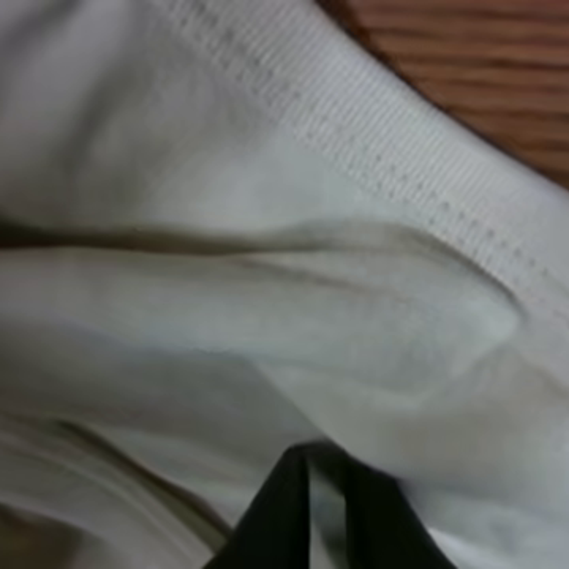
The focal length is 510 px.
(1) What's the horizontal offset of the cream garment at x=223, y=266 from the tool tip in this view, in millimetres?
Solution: 19 millimetres to the left
